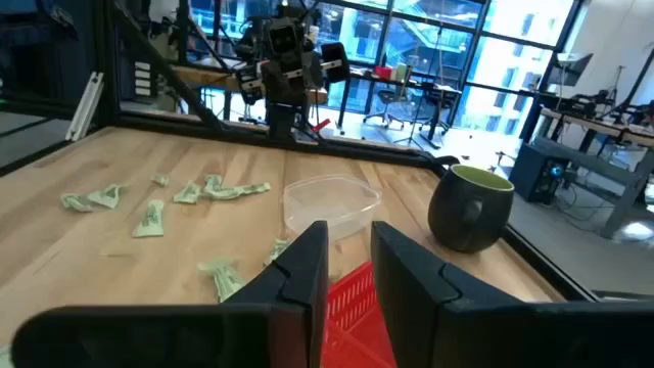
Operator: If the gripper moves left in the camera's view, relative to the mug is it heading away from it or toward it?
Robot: away from it
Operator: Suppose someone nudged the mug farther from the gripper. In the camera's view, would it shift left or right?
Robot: right
